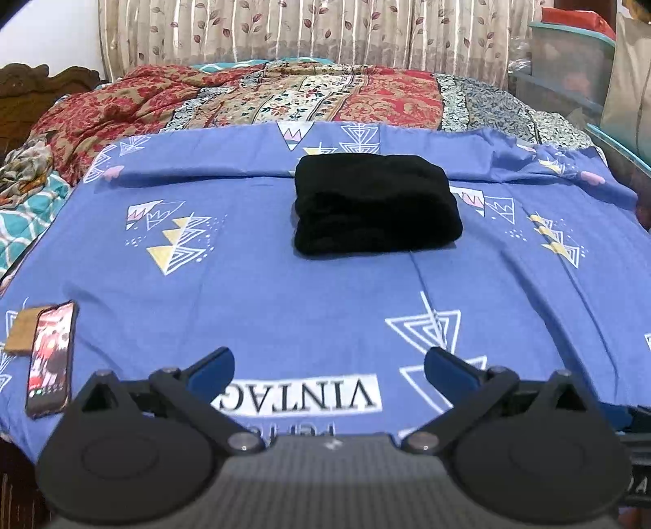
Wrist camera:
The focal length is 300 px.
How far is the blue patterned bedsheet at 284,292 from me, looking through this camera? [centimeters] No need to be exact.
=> I'd estimate 34 cm.
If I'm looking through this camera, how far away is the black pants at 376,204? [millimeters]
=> 339 mm, roughly.
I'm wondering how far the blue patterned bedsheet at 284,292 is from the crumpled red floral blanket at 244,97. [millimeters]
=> Close to 611 mm.
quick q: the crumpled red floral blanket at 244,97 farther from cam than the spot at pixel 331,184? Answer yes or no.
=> Yes
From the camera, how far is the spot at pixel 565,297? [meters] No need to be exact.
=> Close to 0.31 m.
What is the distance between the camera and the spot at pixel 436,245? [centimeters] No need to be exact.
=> It's 39 cm away.
